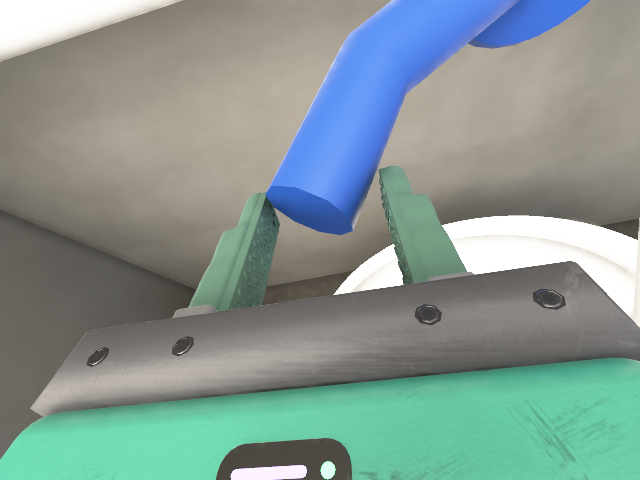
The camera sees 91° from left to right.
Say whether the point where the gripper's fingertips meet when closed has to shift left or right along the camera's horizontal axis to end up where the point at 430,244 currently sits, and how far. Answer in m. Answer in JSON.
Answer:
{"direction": "right", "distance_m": 0.029}

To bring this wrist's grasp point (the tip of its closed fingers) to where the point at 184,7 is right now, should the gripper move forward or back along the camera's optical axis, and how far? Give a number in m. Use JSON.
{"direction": "forward", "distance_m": 0.303}

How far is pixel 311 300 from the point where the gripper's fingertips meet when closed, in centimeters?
9.0

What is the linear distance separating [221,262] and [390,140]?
740 millimetres

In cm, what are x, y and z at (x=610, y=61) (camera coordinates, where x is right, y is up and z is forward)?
(59.0, 36.3, 63.6)

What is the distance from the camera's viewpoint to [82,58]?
1.650 feet

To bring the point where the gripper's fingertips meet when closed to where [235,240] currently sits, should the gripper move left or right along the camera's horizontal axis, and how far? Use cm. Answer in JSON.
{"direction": "left", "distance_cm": 3.5}

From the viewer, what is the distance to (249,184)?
86.7 cm

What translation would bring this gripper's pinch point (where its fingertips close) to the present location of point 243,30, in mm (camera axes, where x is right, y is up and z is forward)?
(-124, 310, 343)

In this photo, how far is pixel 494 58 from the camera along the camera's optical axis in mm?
596

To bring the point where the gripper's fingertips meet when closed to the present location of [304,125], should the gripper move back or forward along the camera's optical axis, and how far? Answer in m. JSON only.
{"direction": "back", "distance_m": 0.023}

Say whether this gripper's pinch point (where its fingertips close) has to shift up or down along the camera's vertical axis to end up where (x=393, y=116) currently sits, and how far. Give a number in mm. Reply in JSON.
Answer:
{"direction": "up", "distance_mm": 35}

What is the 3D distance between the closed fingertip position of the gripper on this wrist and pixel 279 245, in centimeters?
113.3

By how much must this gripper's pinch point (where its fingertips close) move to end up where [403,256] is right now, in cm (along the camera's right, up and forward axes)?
(2.2, -2.5, -5.7)

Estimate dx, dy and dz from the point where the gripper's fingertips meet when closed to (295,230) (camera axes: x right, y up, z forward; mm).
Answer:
(-94, 15, 1013)

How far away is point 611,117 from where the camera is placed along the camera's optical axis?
31.32 inches

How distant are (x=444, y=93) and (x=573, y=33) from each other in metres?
0.228

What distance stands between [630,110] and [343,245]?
3.116 ft

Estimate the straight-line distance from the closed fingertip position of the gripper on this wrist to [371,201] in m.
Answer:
0.907

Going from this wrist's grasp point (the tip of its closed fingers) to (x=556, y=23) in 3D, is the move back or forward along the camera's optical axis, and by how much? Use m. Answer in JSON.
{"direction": "forward", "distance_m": 0.040}
